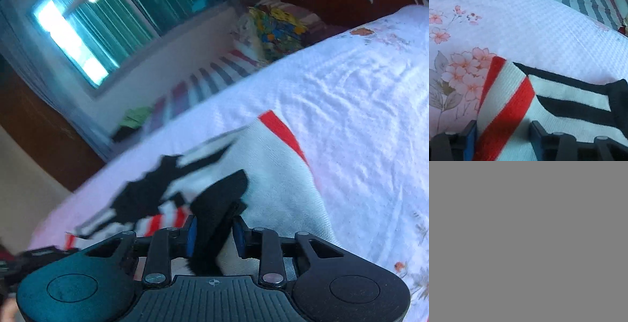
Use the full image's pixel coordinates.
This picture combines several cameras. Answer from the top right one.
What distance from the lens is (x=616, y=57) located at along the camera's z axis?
0.32 m

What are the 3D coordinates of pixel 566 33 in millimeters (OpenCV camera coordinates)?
(57, -70, 299)

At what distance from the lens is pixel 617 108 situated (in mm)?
230

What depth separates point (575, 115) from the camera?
0.20m

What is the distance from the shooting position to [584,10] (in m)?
1.01

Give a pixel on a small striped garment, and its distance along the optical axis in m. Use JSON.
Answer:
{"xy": [578, 109], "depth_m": 0.205}

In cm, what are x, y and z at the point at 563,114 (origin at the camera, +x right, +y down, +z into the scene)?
(3.4, 3.3, 19.4)

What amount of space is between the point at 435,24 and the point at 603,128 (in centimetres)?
22.0

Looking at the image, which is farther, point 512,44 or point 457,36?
point 512,44

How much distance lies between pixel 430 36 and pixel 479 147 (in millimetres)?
138

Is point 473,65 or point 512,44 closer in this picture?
point 473,65

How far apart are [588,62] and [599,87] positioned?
0.167 feet

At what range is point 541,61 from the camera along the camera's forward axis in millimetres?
241

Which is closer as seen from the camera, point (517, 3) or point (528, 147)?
point (528, 147)

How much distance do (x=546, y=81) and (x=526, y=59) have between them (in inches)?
1.63

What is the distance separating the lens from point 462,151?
9.8 centimetres

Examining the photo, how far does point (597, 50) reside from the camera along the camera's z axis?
306mm

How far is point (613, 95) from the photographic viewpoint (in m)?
0.24
